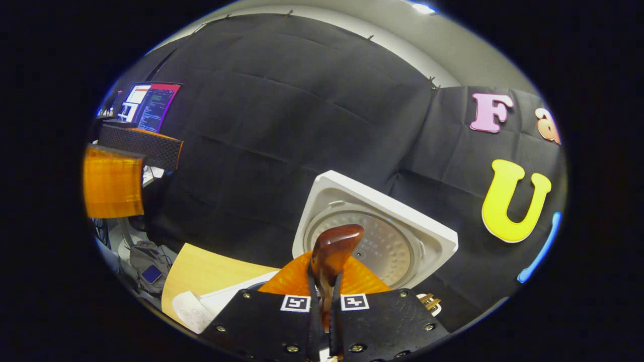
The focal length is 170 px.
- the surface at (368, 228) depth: 0.228m
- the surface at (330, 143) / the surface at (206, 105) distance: 0.769m
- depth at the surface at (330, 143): 0.815m
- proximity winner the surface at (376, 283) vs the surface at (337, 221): The surface at (376, 283)
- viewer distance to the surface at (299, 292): 0.075m
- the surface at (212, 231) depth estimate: 0.905m
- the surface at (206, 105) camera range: 0.628m
